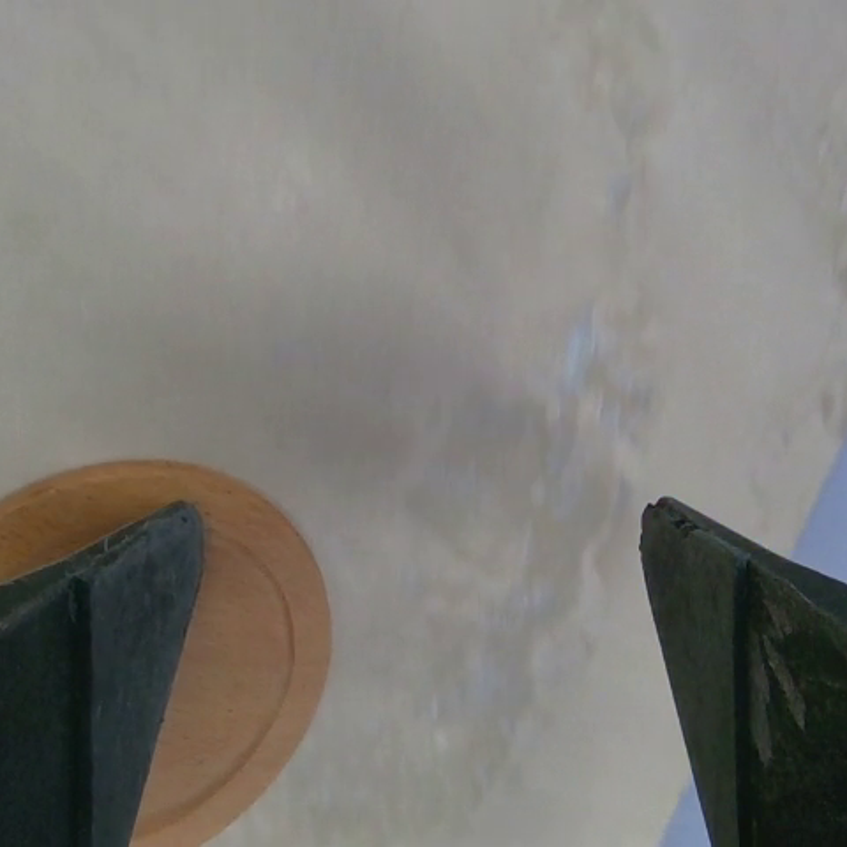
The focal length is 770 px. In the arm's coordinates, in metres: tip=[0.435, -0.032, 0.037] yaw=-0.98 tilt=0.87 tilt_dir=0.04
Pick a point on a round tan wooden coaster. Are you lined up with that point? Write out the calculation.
Round tan wooden coaster: pixel (256, 657)
Spot straight below the gripper: (336, 476)
Error right in the image: about -0.021 m
Error up in the image: about -0.039 m
Image right, in the arm's axes = (cos(yaw), sin(yaw)) = (cos(-0.98), sin(-0.98)) = (0.557, -0.830)
Image up, in the arm's axes = (-sin(yaw), cos(yaw)) = (0.830, 0.557)
Move = error right * image right + error up * image up = -0.021 * (0.557, -0.830) + (-0.039) * (0.830, 0.557) = (-0.044, -0.004) m
New position = tip + move = (0.435, -0.032) + (-0.044, -0.004) = (0.391, -0.036) m
Distance to move = sqrt((-0.044)^2 + (-0.004)^2) = 0.044 m
Lined up (within 0.02 m)? 0.044 >= 0.02, so no
